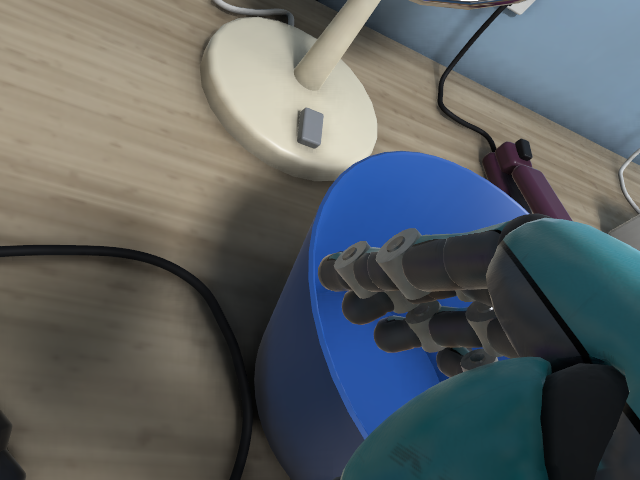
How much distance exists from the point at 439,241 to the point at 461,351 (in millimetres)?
45

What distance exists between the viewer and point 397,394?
35.6cm

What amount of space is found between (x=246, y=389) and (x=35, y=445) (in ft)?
0.316

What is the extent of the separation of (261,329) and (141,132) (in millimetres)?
145

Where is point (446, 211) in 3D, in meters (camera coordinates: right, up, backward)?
(0.076, 0.017, -0.342)

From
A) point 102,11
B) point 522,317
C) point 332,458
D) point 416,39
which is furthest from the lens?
point 416,39

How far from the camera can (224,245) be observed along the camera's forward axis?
34.7 cm

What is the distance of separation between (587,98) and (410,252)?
2.224ft

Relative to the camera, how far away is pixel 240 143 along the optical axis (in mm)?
398

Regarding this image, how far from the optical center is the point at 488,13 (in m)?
0.579

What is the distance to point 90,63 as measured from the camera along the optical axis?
0.363 m

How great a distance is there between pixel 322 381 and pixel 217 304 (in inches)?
4.11

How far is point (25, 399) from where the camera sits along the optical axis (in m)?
0.248

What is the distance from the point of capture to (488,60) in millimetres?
630

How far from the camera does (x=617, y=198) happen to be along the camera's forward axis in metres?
0.700

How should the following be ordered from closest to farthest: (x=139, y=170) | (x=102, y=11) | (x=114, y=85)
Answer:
(x=139, y=170) < (x=114, y=85) < (x=102, y=11)

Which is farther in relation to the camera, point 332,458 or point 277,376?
point 277,376

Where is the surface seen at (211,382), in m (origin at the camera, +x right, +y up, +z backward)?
(-0.057, -0.075, -0.298)

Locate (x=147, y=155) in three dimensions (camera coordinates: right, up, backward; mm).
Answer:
(-106, 52, -350)

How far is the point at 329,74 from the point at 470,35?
252mm

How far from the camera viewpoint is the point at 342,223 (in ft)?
1.025

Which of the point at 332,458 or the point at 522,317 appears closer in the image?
the point at 522,317
